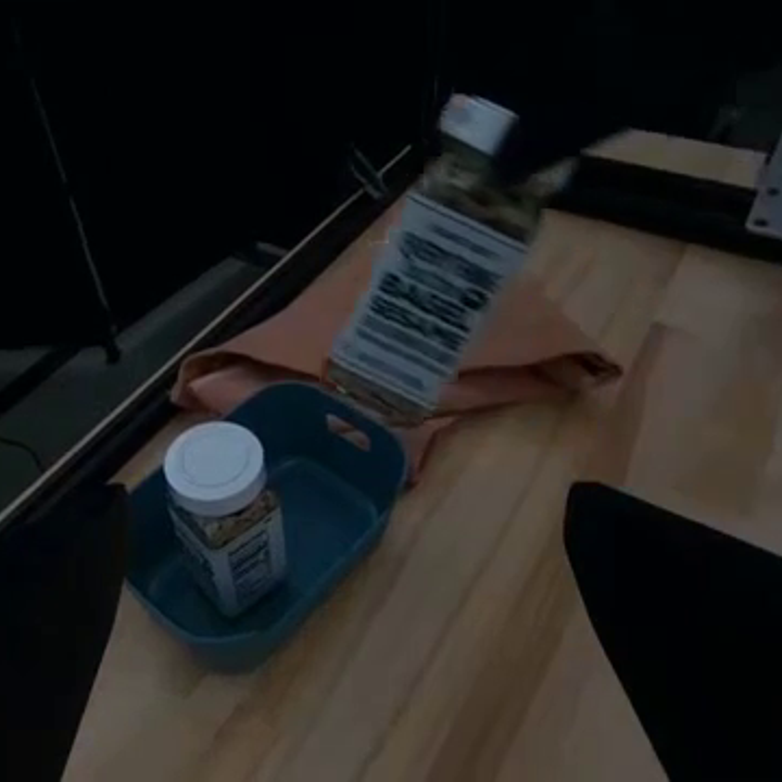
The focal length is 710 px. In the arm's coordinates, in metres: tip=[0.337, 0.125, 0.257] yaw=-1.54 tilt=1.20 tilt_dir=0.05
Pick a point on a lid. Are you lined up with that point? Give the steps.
Lid: pixel (213, 459)
Going straight down, the gripper lands: below the picture
Offset right in the picture ≈ -0.051 m
Offset up in the picture ≈ 0.149 m
Picture right, in the arm's axes = (cos(yaw), sin(yaw)) = (cos(-1.54), sin(-1.54)) = (0.031, -1.000)
Picture up, in the arm's axes = (-sin(yaw), cos(yaw)) = (1.000, 0.031)
Move = offset right * picture right + offset up * picture up = -0.051 * (0.031, -1.000) + 0.149 * (1.000, 0.031) = (0.147, 0.056) m
Goal = tip + move = (0.337, 0.125) + (0.147, 0.056) = (0.484, 0.181) m
Length of the move = sqrt(0.147^2 + 0.056^2) = 0.157 m
Lined up (within 0.02 m)? 0.157 >= 0.02, so no
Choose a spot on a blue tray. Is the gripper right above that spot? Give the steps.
Blue tray: pixel (335, 478)
Going straight down, the gripper lands: below the picture
Offset right in the picture ≈ 0.006 m
Offset up in the picture ≈ 0.221 m
Picture right, in the arm's axes = (cos(yaw), sin(yaw)) = (cos(-1.54), sin(-1.54)) = (0.031, -1.000)
Picture up, in the arm's axes = (-sin(yaw), cos(yaw)) = (1.000, 0.031)
Move = offset right * picture right + offset up * picture up = 0.006 * (0.031, -1.000) + 0.221 * (1.000, 0.031) = (0.221, 0.001) m
Goal = tip + move = (0.337, 0.125) + (0.221, 0.001) = (0.558, 0.126) m
Length of the move = sqrt(0.221^2 + 0.001^2) = 0.221 m
Lined up (within 0.02 m)? 0.221 >= 0.02, so no
